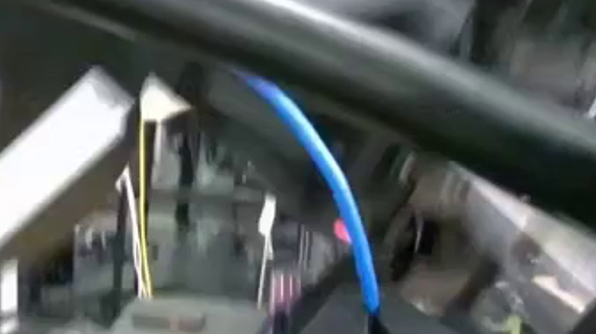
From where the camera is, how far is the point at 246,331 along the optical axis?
47.66 inches

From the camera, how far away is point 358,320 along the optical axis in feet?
0.279

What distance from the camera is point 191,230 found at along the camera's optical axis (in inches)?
140.67

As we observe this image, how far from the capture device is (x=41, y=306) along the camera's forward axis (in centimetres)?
318.9

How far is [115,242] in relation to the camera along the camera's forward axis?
11.307 ft

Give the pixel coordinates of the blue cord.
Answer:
(363, 260)

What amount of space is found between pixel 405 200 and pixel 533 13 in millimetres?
56

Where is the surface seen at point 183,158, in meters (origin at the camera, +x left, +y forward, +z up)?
(0.710, 3.586, 0.048)

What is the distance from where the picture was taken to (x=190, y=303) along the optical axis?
1351 mm

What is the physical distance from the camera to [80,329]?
3273 mm

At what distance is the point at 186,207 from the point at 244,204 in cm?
36.4

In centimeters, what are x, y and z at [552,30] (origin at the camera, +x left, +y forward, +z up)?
(-6.4, 14.3, 3.4)

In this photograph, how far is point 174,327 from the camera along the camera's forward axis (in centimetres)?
120.1

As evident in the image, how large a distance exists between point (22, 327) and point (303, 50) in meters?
3.559
